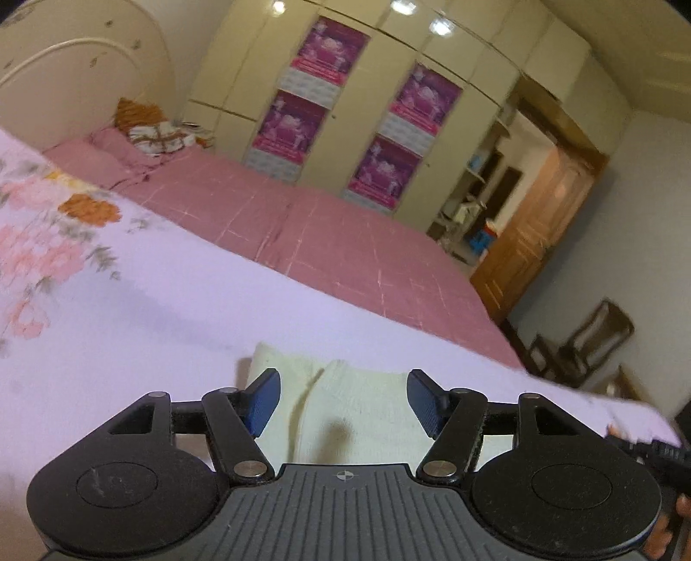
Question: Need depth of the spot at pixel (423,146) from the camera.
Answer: 2.01 m

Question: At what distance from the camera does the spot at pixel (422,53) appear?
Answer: 1.62 m

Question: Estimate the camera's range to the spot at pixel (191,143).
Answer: 1.52 m

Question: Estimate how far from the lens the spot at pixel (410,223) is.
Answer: 2.35 m

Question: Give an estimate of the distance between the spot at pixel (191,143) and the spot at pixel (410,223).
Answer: 1.61 m

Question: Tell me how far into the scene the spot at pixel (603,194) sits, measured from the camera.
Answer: 2.03 m

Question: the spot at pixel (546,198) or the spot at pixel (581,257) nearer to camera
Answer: The spot at pixel (581,257)

